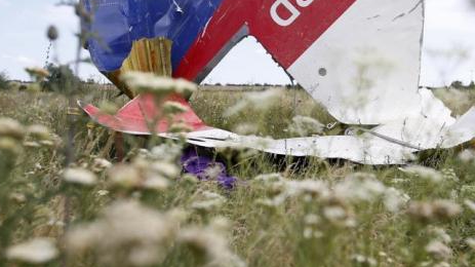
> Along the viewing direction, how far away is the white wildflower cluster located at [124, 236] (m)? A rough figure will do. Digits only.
0.39
